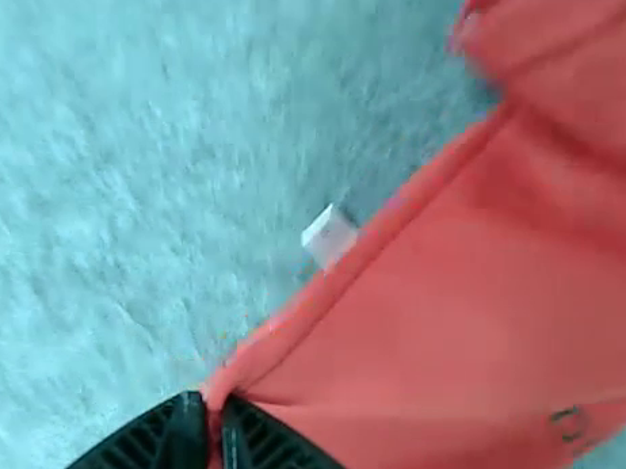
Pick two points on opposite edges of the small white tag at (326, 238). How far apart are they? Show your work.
Physical size ~ 1.6 cm
Edges: (311, 253), (347, 218)
Size in the image = sqrt((347 - 311)**2 + (253 - 218)**2) = 50 px
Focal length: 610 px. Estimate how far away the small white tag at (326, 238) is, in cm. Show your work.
Distance = focal length * physical size / size in the image = 610 * 1.6 / 50 = 19.5 cm
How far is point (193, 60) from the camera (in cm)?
19.3
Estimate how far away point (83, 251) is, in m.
0.211
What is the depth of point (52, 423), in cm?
22.9
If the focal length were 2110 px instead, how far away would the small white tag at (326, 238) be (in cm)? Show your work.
Distance = focal length * physical size / size in the image = 2110 * 1.6 / 50 = 67.5 cm
